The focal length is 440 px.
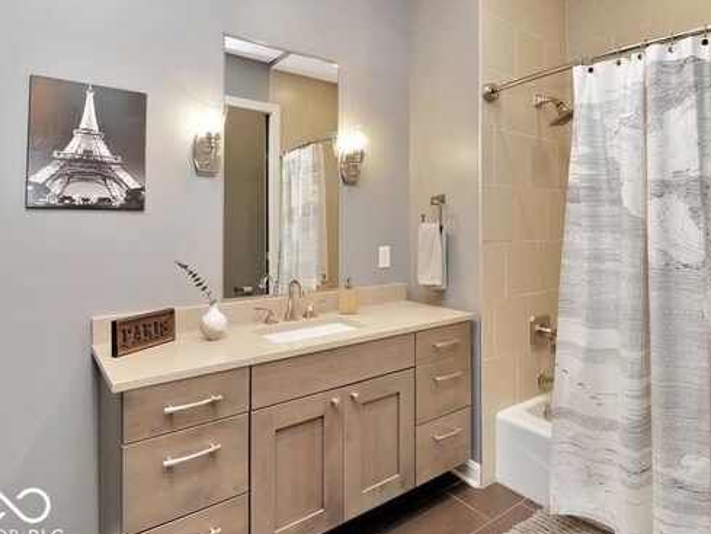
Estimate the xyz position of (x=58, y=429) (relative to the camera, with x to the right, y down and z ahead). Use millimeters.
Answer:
(-1075, 594, 1750)

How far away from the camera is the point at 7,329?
1660mm

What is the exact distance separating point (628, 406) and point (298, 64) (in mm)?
2092

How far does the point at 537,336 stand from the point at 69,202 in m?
2.28

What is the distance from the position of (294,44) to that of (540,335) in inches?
79.6

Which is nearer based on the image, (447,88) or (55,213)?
(55,213)

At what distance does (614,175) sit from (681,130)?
10.9 inches

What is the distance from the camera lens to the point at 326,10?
230cm

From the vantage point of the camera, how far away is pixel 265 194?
2146mm

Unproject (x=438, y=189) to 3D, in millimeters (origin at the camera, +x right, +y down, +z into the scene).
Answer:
(464, -426, 2409)

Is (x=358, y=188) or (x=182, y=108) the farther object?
(x=358, y=188)

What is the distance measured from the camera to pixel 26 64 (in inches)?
65.2

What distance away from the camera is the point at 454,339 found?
6.92 ft

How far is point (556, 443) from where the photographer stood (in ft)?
6.06

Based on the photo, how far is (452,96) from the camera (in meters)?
2.31

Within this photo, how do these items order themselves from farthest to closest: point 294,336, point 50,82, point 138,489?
point 294,336 → point 50,82 → point 138,489

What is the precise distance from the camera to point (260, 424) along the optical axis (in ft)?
5.13

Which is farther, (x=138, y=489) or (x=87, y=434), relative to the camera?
(x=87, y=434)

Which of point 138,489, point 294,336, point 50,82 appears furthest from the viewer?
point 294,336

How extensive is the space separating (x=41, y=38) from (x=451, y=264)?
1.92 m

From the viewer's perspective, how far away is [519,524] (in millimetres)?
1906

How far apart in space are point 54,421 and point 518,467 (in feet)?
6.50

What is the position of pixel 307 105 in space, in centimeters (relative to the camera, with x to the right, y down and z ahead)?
(-23, -81, 225)
